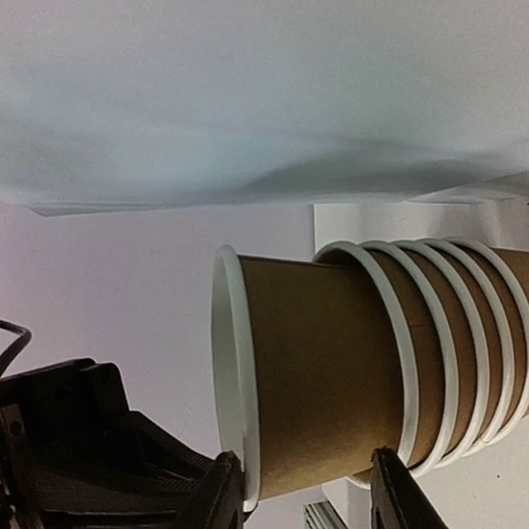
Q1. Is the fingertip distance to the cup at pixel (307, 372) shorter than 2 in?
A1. Yep.

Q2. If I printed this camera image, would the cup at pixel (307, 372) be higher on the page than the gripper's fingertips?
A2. Yep.

